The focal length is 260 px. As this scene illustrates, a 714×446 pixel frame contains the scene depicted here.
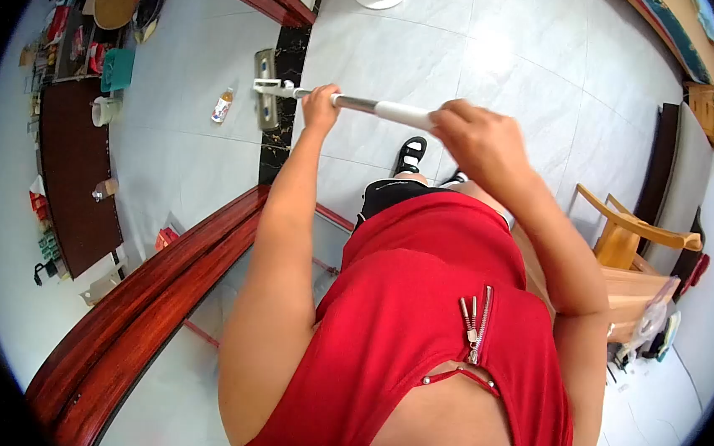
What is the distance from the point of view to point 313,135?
0.453 meters

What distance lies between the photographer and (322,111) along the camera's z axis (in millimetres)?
477

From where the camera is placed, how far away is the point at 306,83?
3.725 ft

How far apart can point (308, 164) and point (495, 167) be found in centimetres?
30.8

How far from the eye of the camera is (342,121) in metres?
1.213

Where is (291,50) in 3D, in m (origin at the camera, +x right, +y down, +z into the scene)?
(-0.354, -0.883, 1.083)

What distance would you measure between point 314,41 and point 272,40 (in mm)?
247

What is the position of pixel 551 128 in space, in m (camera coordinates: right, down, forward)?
(1.089, -0.506, 1.063)

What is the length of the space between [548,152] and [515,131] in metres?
1.338

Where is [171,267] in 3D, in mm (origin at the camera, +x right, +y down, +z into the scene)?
(-599, 158, 669)

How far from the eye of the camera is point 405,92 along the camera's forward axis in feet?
3.575

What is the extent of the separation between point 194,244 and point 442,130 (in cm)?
91.4

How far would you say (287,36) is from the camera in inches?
41.11

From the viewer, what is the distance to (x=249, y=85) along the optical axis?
1158 millimetres

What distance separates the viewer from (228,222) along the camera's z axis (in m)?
0.976

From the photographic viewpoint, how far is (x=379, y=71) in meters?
1.068
